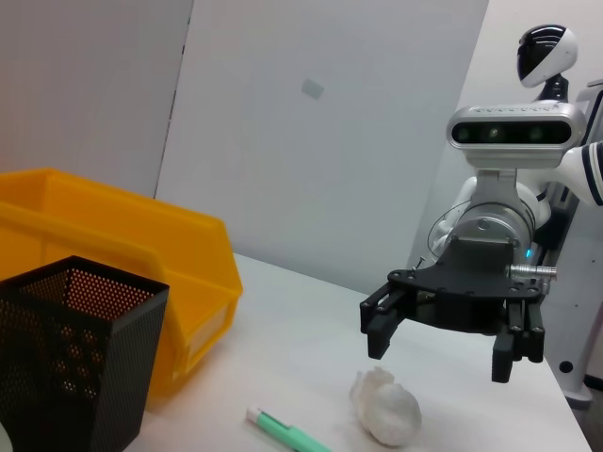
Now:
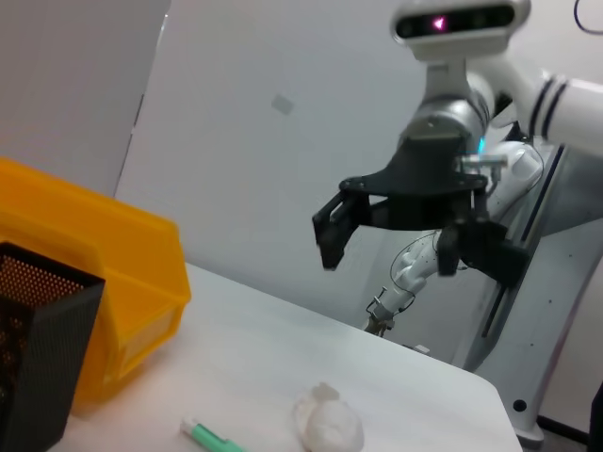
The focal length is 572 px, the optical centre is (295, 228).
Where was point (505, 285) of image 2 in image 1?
[546, 248]
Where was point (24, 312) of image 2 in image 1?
[101, 325]
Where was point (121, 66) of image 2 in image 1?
[154, 64]
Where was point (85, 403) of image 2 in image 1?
[155, 398]
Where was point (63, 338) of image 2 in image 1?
[137, 344]
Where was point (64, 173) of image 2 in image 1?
[109, 174]
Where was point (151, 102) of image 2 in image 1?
[185, 96]
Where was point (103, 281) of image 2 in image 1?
[167, 286]
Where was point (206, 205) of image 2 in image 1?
[246, 194]
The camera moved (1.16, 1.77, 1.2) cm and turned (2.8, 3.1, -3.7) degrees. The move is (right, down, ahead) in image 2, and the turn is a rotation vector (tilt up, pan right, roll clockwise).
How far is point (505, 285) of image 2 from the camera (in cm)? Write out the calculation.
Match in image 1: (546, 248)
Lens distortion: small
Without the rotation = (546, 248) rotated by (-2.8, -3.1, 3.7) degrees = (508, 290)
Disparity in y = 290 − 285 = 5 px, too small to triangulate
Depth ≈ 194.5 cm
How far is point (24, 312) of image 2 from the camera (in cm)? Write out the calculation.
Match in image 1: (101, 325)
Lens distortion: small
Without the rotation = (101, 325) rotated by (-2.8, -3.1, 3.7) degrees = (57, 342)
Disparity in x = 57 − 24 = 33 px
Pixels from centre = 57 − 295 = -238 px
Depth = (focal length × move right − pixels from centre × move ahead) / disparity = (572 × 1.16 − (-238) × 1.2) / 33 = (663.52 − (-285.6)) / 33 = 949.12 / 33 = 28.8 cm
